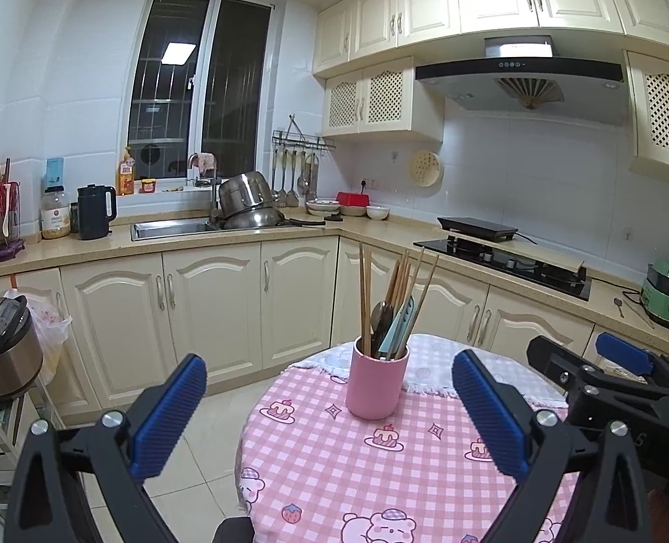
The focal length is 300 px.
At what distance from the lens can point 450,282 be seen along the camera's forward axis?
1.061 metres

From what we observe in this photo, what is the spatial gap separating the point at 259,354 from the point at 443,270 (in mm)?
949

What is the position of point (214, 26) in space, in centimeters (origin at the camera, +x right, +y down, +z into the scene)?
(-72.8, -151.4, 127.8)

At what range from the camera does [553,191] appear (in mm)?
1129

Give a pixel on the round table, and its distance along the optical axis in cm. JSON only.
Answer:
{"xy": [375, 480], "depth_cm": 30.0}

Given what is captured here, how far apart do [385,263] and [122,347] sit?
118.2 centimetres

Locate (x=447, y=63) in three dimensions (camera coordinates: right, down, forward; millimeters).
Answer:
(465, -846, 942)

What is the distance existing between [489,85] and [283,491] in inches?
58.93

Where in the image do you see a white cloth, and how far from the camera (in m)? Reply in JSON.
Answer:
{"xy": [443, 363], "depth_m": 0.556}

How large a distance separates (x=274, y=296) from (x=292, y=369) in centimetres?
89.3

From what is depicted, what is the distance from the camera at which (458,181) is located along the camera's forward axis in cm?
153.8

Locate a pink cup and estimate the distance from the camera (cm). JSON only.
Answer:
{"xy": [377, 380], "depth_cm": 38.6}

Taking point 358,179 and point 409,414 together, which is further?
point 358,179

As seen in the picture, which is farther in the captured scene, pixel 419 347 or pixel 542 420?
pixel 419 347

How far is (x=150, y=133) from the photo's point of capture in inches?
52.20

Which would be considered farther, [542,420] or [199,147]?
[199,147]

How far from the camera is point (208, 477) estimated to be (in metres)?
0.864

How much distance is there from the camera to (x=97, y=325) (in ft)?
2.883

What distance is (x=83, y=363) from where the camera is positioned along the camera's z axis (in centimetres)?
85.6

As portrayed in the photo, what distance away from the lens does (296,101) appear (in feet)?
5.690

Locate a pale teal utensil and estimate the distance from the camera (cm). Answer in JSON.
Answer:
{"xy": [401, 327], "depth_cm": 43.6}
